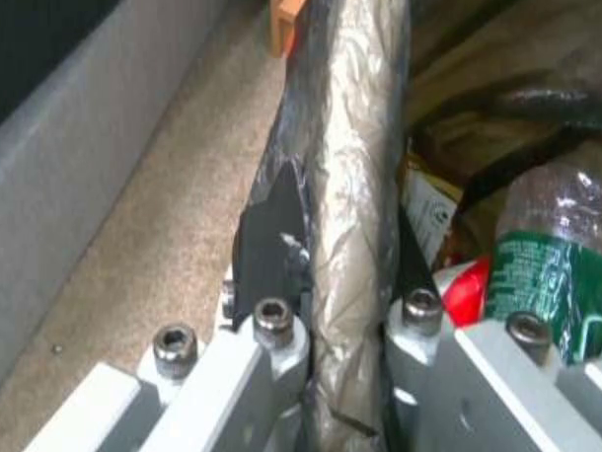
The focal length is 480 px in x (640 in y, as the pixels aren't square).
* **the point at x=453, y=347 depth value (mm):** 88
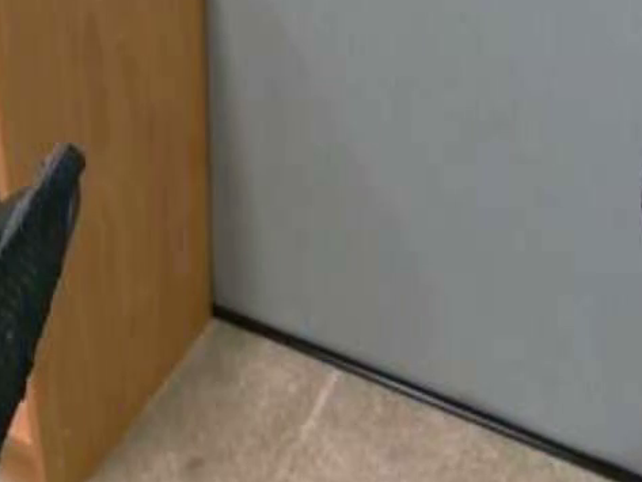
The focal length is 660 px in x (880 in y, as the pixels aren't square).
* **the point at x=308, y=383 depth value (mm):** 830
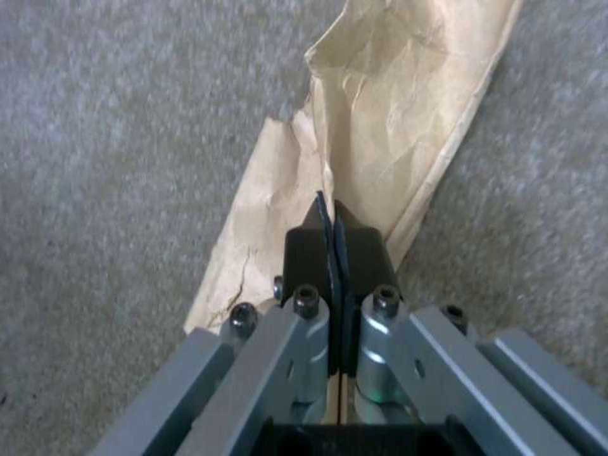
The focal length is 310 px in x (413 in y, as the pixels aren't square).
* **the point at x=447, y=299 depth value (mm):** 138
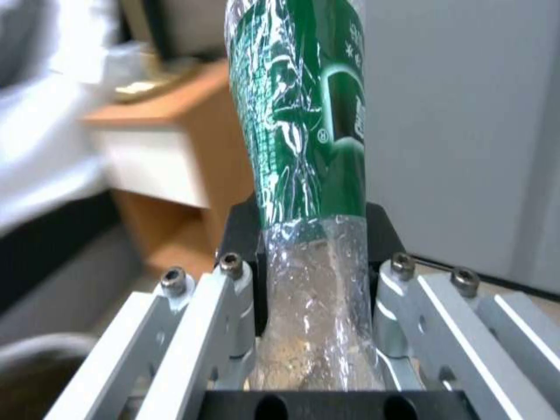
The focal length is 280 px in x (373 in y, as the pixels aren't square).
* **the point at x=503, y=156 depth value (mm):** 536
